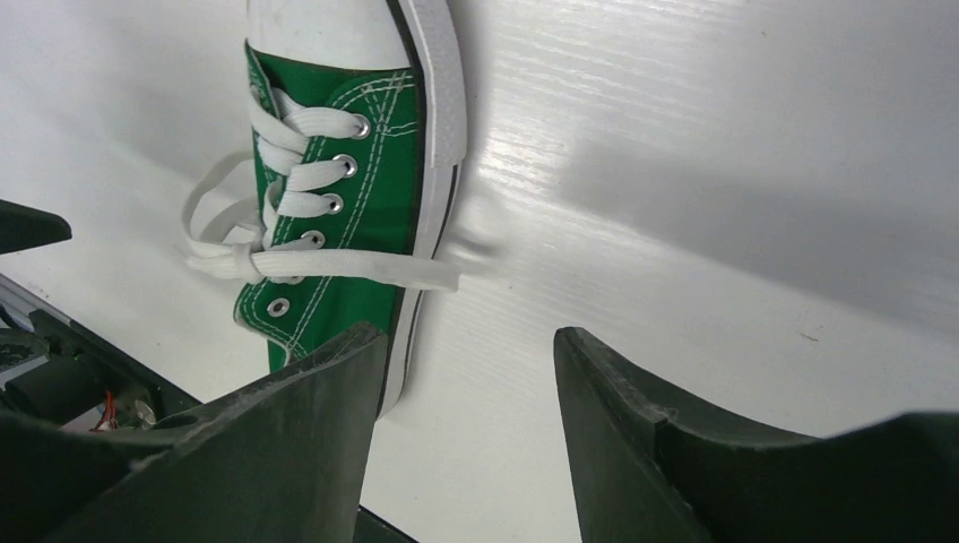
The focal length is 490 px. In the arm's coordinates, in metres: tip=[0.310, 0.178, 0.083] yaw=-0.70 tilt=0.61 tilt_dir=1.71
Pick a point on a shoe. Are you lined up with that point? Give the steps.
Shoe: pixel (357, 98)
Where the gripper would land if lowered straight down: (551, 240)
Offset right in the picture ≈ -0.064 m
Offset up in the picture ≈ 0.059 m
Picture right, in the arm's axes = (cos(yaw), sin(yaw)) = (cos(-0.70), sin(-0.70)) = (0.765, -0.644)
Picture up, in the arm's axes = (-sin(yaw), cos(yaw)) = (0.644, 0.765)
Move = offset right × picture right + offset up × picture up = -0.064 × (0.765, -0.644) + 0.059 × (0.644, 0.765) = (-0.011, 0.086) m
Goal = tip + move = (0.310, 0.178) + (-0.011, 0.086) = (0.299, 0.264) m
Distance to move = √((-0.011)² + 0.086²) = 0.087 m
Lined up (within 0.02 m)? 0.087 ≥ 0.02, so no
